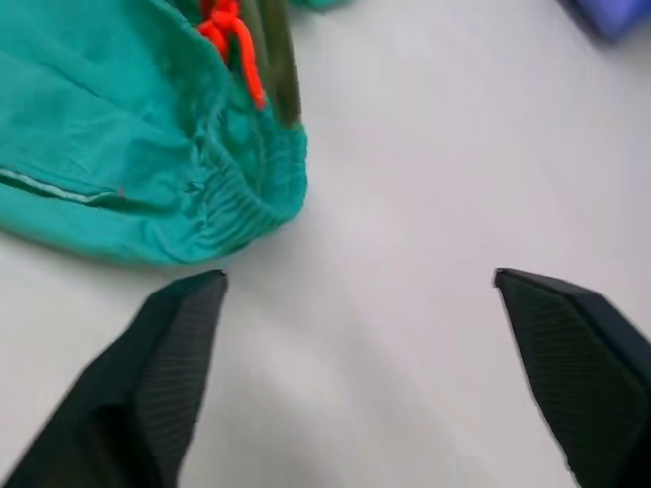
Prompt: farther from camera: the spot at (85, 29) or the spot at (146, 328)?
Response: The spot at (85, 29)

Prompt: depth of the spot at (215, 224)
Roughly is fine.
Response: 157 mm

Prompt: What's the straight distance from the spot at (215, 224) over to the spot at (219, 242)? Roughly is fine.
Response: 8 mm

